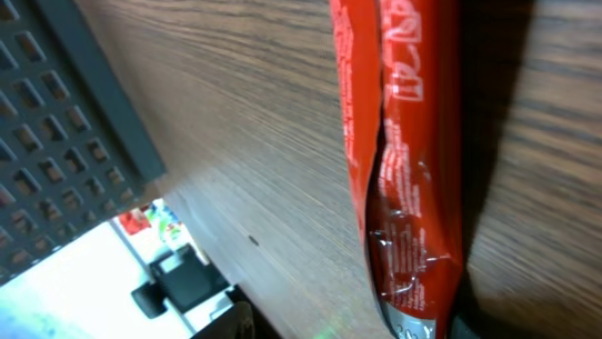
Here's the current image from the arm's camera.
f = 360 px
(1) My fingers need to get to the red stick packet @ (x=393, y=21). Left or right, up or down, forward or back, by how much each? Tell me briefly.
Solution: The move is 0.6 cm right, 7.1 cm up and 1.9 cm back.
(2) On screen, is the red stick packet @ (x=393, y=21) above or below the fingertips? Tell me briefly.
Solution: The red stick packet @ (x=393, y=21) appears above the fingertips in the photo.
